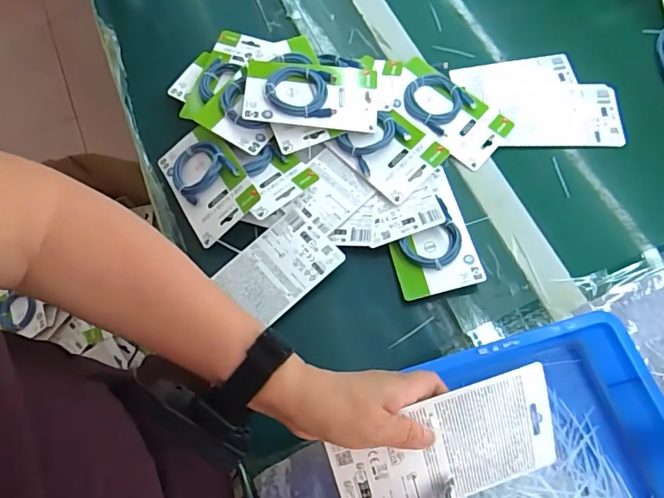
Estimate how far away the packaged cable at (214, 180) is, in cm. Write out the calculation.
Opposite edges: (180, 140), (235, 224)
Physical size ≈ 13.5 cm
Size in the image = sqrt((235 - 180)^2 + (224 - 140)^2) = 100 px
Focal length ≈ 490 px
Distance = focal length * physical size / size in the image = 490 * 13.5 / 100 = 66.2 cm
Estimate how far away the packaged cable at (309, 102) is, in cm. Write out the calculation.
Opposite edges: (244, 87), (377, 102)
Physical size ≈ 18.1 cm
Size in the image = sqrt((377 - 244)^2 + (102 - 87)^2) = 134 px
Distance = focal length * physical size / size in the image = 490 * 18.1 / 134 = 66.2 cm
